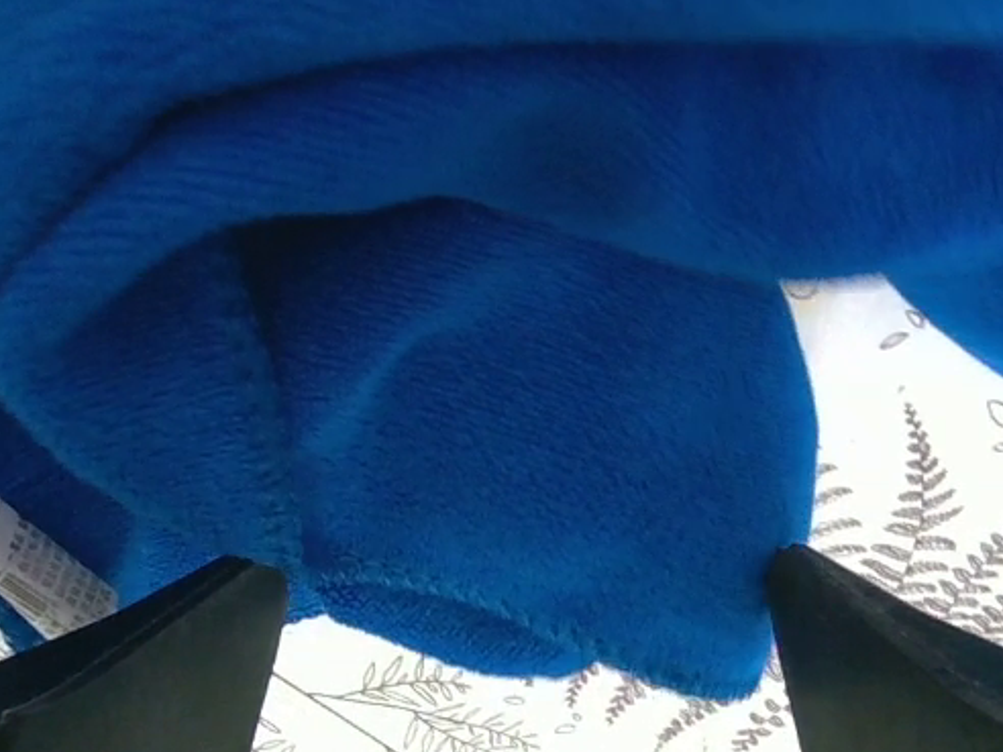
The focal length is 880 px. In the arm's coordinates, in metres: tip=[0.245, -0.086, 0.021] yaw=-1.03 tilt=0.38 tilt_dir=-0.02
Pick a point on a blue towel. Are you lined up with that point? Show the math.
Blue towel: pixel (266, 251)
Spot straight below the gripper: (526, 563)
Gap right in the picture ≈ -0.036 m
Gap up in the picture ≈ 0.051 m
Picture right, in the arm's axes = (cos(yaw), sin(yaw)) = (cos(-1.03), sin(-1.03)) = (0.515, -0.857)
Picture up, in the arm's axes = (-sin(yaw), cos(yaw)) = (0.857, 0.515)
Move = gap right × picture right + gap up × picture up = -0.036 × (0.515, -0.857) + 0.051 × (0.857, 0.515) = (0.025, 0.057) m
Target = tip + move = (0.245, -0.086) + (0.025, 0.057) = (0.270, -0.029) m
Length of the move = √(0.025² + 0.057²) = 0.062 m
Lined up (within 0.02 m)? 0.062 ≥ 0.02, so no
